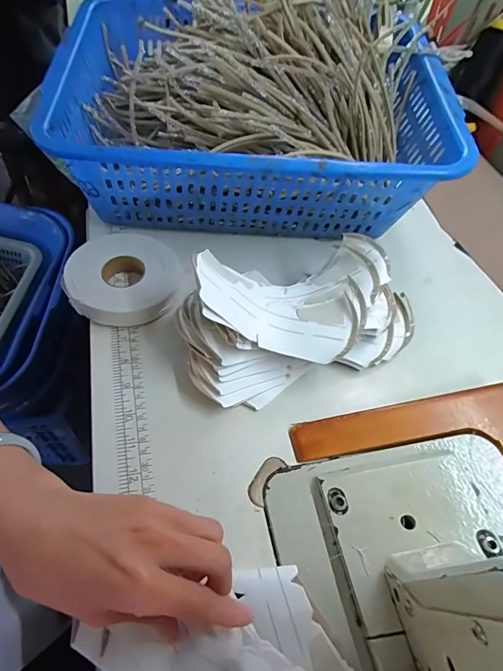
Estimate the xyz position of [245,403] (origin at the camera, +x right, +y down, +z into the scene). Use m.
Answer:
(-0.007, 0.059, 0.338)

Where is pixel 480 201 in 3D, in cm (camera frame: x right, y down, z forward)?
(31.9, -18.6, 62.9)

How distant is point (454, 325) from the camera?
432mm

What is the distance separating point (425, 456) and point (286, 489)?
0.344ft

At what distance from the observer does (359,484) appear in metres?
0.296

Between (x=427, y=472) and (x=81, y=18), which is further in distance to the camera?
(x=81, y=18)

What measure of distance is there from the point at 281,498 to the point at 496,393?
7.72 inches

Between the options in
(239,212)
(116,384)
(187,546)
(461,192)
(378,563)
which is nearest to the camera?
(187,546)

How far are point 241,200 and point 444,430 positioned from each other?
276 millimetres

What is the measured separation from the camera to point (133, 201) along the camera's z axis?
0.406 m

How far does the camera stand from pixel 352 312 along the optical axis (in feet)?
1.126

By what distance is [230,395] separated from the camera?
1.097 feet

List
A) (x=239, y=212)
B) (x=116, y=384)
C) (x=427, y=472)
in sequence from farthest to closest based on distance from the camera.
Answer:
(x=239, y=212) > (x=116, y=384) > (x=427, y=472)

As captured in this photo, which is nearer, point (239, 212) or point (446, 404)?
point (446, 404)

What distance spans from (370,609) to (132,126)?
1.584 feet

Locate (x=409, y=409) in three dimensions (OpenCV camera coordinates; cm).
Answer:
(12.6, 6.2, 34.2)

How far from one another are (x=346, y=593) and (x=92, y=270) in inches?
13.35

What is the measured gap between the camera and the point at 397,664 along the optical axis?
0.231 meters

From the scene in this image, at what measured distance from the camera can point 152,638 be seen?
21.9 cm

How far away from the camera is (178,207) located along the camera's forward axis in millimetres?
421

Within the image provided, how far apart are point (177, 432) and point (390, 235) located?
0.331 m

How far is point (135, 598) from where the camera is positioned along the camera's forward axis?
0.582 ft

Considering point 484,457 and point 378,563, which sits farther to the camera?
point 484,457
